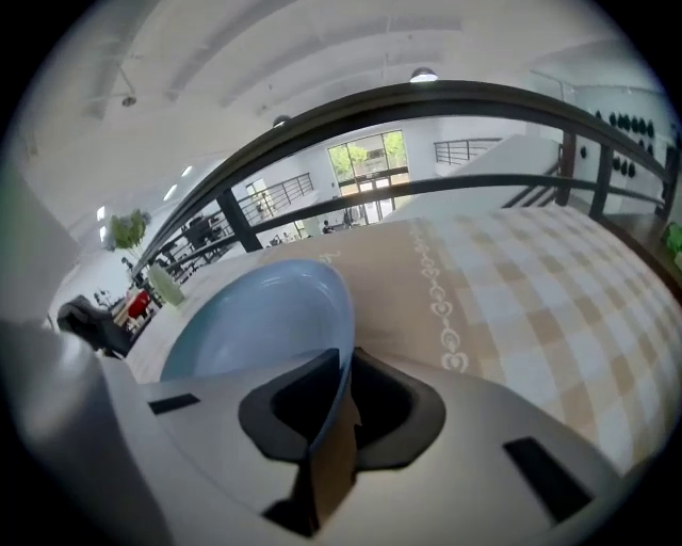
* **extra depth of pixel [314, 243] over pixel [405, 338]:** 20 cm
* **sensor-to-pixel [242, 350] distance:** 14 cm
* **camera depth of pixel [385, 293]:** 17 cm
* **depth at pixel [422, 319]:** 13 cm
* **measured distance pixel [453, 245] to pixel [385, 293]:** 12 cm
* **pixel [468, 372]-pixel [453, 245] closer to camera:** pixel [468, 372]
